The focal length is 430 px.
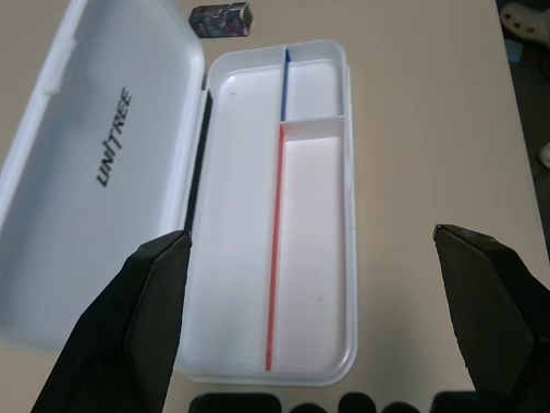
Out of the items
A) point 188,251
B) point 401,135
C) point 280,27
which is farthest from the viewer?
point 280,27

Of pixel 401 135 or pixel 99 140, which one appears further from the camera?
pixel 401 135

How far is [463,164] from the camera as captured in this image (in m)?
0.220

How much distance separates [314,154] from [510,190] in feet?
0.326

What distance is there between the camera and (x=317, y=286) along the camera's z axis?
0.646 ft

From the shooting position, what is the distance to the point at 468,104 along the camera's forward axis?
23.8 centimetres

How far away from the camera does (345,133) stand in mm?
236

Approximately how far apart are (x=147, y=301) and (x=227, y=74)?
218 millimetres

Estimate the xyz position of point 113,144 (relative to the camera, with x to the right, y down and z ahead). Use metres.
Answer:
(-0.073, -0.028, 0.198)

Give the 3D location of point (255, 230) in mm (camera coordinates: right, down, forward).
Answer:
(-10, 12, 222)

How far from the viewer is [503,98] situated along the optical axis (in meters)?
0.235

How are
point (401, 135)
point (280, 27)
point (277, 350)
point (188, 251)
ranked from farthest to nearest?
point (280, 27) > point (401, 135) > point (277, 350) > point (188, 251)

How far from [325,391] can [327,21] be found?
23.4cm

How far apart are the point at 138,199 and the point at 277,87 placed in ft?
0.377

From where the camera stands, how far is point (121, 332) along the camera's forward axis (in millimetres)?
79

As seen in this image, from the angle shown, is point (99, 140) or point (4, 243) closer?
point (4, 243)

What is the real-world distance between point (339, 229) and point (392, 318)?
0.160ft

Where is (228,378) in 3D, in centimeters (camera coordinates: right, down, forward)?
(-2.1, 7.6, 18.7)

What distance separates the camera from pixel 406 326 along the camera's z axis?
18.5 centimetres

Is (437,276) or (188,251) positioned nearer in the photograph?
(188,251)

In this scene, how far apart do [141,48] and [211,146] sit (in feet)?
0.206

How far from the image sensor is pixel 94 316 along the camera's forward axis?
3.28 inches

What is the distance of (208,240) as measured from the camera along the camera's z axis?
8.74 inches
